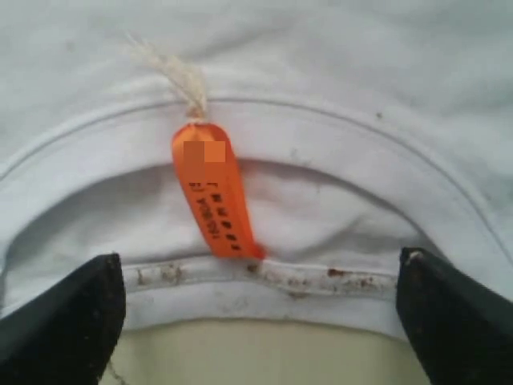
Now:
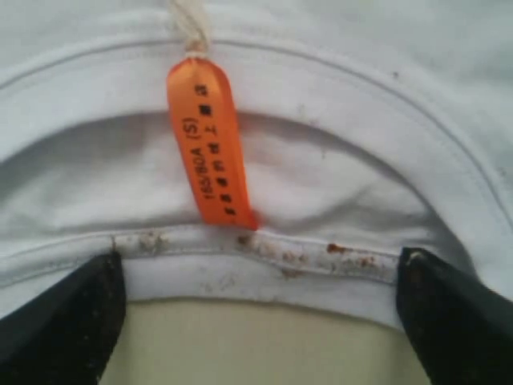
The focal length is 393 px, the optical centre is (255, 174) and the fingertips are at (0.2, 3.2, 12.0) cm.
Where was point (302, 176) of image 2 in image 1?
[300, 210]
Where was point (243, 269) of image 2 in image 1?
[255, 293]
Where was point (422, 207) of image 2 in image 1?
[413, 231]
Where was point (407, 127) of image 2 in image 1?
[393, 162]
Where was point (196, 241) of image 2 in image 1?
[211, 271]
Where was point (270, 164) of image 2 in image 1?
[270, 202]
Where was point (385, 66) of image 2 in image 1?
[371, 109]
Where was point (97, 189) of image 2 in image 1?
[123, 230]
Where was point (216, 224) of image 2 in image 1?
[225, 257]
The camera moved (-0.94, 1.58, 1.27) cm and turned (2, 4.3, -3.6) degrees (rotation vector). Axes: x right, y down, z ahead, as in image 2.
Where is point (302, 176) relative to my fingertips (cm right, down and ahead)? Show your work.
Same point in image 1: (300, 210)
Lens distortion: small
Corrected for the turn = (300, 210) rotated by (-2, -4.3, 3.6) degrees = (268, 225)
Shift in y = 225 - 176 = 49 px
Pixels from centre = 225 - 174 = 51 px
Depth = (focal length × move down - pixels from centre × move ahead) / shift = (393 × 1.58 - 51 × 1.27) / 49 = (620.94 - 64.77) / 49 = 556.17 / 49 = 11.4 cm
Right of the camera = (x - centre x) × depth / focal length = (302 - 255) × 11.4 / 393 = 1.4 cm
Down from the camera = (y - centre y) × depth / focal length = (176 - 174) × 11.4 / 393 = 0.1 cm
Offset = (right, down, depth) - fingertips = (1.4, 0.1, 11.4) - (0.2, 3.2, 12.0) = (1.2, -3.1, -0.6) cm
Between the fingers? no
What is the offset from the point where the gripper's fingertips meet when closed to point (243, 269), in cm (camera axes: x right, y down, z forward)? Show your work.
Same point in image 1: (255, 293)
Lens distortion: small
Corrected for the turn = (255, 293) rotated by (-2, -4.3, 3.6) degrees = (217, 307)
Shift in y = 307 - 269 = 38 px
Pixels from centre = 307 - 174 = 133 px
Depth = (focal length × move down - pixels from centre × move ahead) / shift = (393 × 1.58 - 133 × 1.27) / 38 = (620.94 - 168.91) / 38 = 452.03 / 38 = 11.9 cm
Right of the camera = (x - centre x) × depth / focal length = (243 - 255) × 11.9 / 393 = -0.4 cm
Down from the camera = (y - centre y) × depth / focal length = (269 - 174) × 11.9 / 393 = 2.9 cm
Offset = (right, down, depth) - fingertips = (-0.4, 2.9, 11.9) - (0.2, 3.2, 12.0) = (-0.6, -0.3, -0.1) cm
Between the fingers? yes
